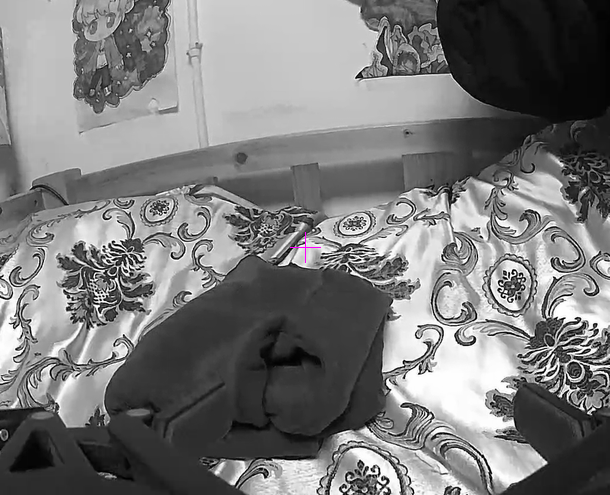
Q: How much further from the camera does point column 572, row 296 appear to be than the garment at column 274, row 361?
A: 5.2 cm
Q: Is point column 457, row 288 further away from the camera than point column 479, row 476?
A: Yes
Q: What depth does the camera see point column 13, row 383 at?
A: 38.8 cm
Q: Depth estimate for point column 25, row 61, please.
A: 83.7 cm
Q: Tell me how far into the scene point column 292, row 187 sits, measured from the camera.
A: 76.7 cm
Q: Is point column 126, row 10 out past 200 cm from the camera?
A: No
